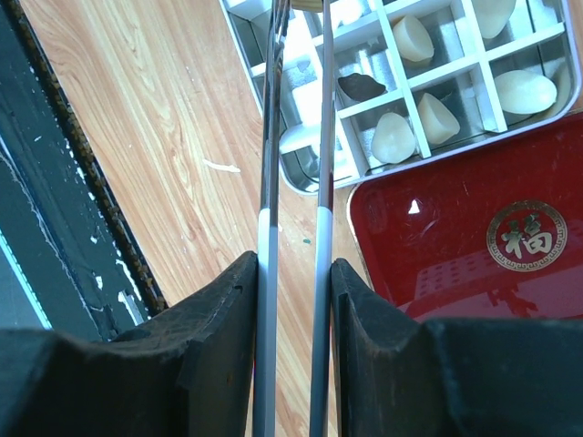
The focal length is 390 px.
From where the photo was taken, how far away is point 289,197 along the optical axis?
0.323 metres

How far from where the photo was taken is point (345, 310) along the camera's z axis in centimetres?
9.9

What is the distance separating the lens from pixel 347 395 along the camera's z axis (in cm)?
10.2

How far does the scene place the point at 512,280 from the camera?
0.292 metres

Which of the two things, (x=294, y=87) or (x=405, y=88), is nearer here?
(x=405, y=88)

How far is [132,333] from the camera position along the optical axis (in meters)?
0.080

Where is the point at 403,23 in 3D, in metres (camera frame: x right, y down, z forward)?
(0.067, -0.117, 0.230)

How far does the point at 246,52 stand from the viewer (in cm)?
25.7

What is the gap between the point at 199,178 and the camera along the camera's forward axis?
0.339 m

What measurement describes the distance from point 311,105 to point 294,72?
0.088 ft

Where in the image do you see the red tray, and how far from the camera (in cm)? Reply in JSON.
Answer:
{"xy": [529, 228], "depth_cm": 27.9}

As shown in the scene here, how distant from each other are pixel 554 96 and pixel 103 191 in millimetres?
373

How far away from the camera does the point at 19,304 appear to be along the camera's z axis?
0.425 metres

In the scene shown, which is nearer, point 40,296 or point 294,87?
point 294,87

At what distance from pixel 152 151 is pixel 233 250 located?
4.37 inches

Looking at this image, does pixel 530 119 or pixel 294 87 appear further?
pixel 294 87

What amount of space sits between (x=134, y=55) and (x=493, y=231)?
319 mm

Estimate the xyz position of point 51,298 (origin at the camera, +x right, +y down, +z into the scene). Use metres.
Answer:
(-0.246, 0.082, 0.411)
